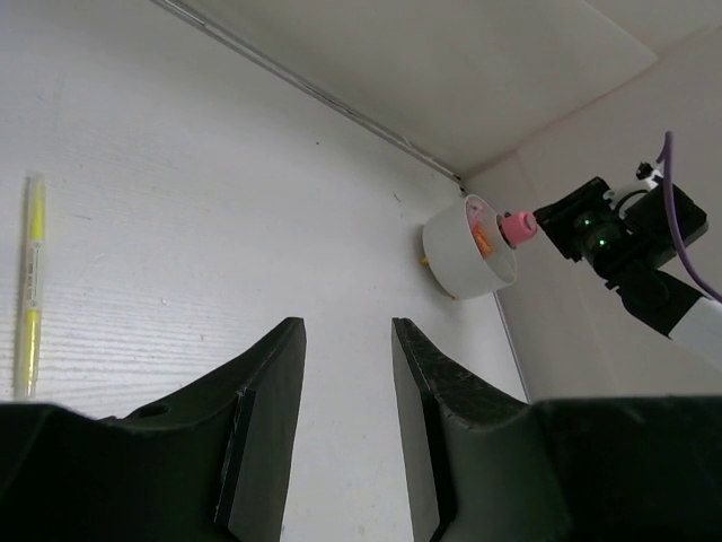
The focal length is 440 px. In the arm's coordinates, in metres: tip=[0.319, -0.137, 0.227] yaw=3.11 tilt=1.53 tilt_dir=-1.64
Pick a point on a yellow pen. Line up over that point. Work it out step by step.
Yellow pen: pixel (28, 349)
Going straight down, the gripper lands at: (102, 446)
Gap right in the picture: about -0.058 m
Gap up in the picture: about 0.045 m
Picture right, in the arm's axes = (cos(yaw), sin(yaw)) = (cos(3.11), sin(3.11)) = (-1.000, 0.032)
Picture up, in the arm's axes = (-sin(yaw), cos(yaw)) = (-0.032, -1.000)
Move = gap right * picture right + gap up * picture up = -0.058 * (-1.000, 0.032) + 0.045 * (-0.032, -1.000) = (0.057, -0.047) m
Target = tip + move = (0.319, -0.137) + (0.057, -0.047) = (0.376, -0.184) m
Length of the move = sqrt(0.057^2 + (-0.047)^2) = 0.074 m
Lined up already (within 0.02 m)? 0.074 >= 0.02, so no
